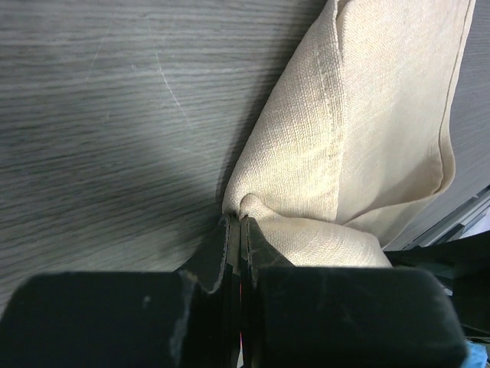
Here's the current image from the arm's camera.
Tell me which way, left or right, the TCP should go for the cloth at pixel 373,165. Use a full sentence.
Horizontally, the cloth at pixel 373,165 is offset from the gripper to the right.
Quick one: depth of the cloth at pixel 373,165? Use a full sentence.
From the viewpoint of this photo, the cloth at pixel 373,165 is 22.1 centimetres away.
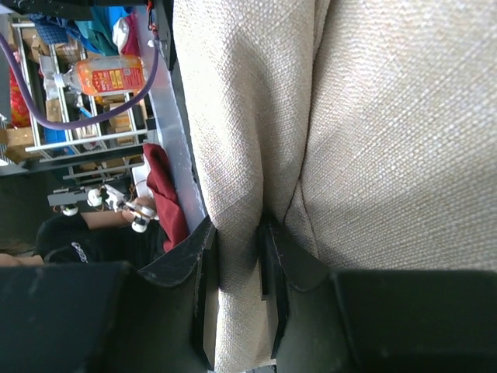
Tell me which way, left or right, the TCP should go for the cloth at pixel 342,116. Use a full sentence.
Horizontally, the cloth at pixel 342,116 is offset from the gripper to the right.
Quick one: depth of the cloth at pixel 342,116? Use a full sentence.
From the viewpoint of this photo, the cloth at pixel 342,116 is 9.1 centimetres away.
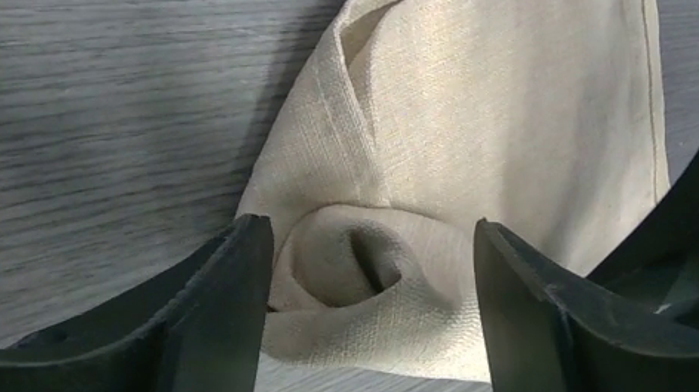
Tell me which way, left or right, the TCP should go for the beige napkin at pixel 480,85. Use a full sentence.
Horizontally, the beige napkin is offset from the gripper to the right.
Quick one: depth of the beige napkin? Use a full sentence.
From the viewpoint of this photo, the beige napkin is 21.4 centimetres away.
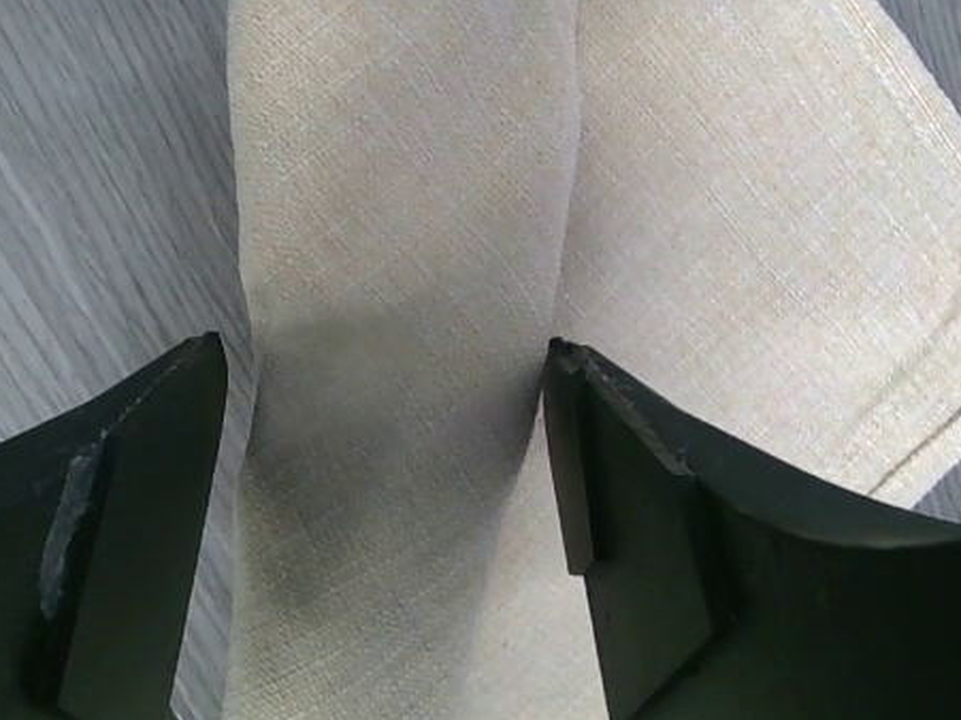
Tell me which way, left or right, the TCP should go for the beige napkin at pixel 614,109. Use a full sentence.
Horizontally, the beige napkin at pixel 614,109 is offset from the gripper to the right.
Quick one: depth of the beige napkin at pixel 614,109? Use a full sentence.
From the viewpoint of this photo, the beige napkin at pixel 614,109 is 16.2 centimetres away.
